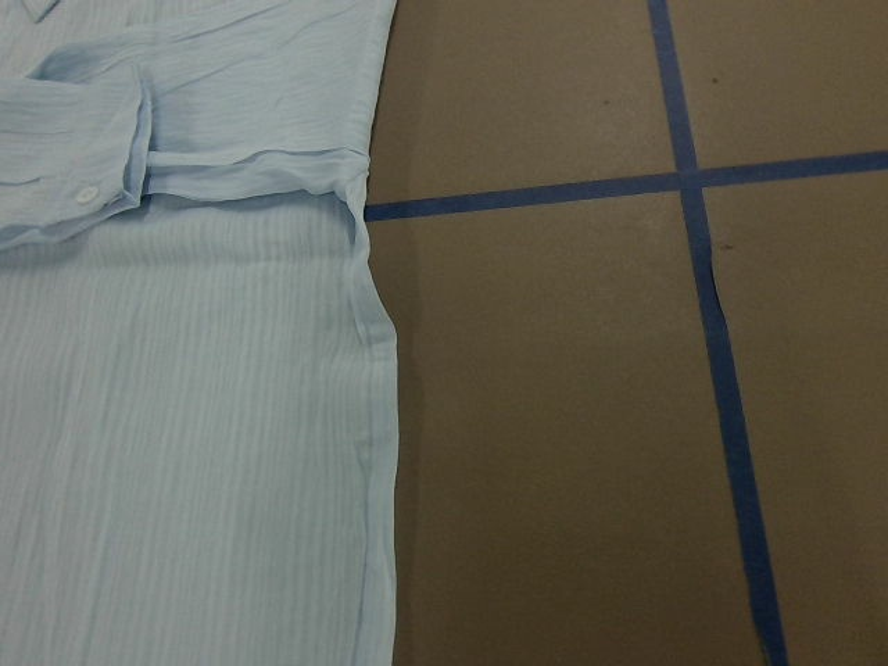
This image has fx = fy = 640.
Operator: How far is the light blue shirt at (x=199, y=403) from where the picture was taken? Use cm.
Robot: 30.2
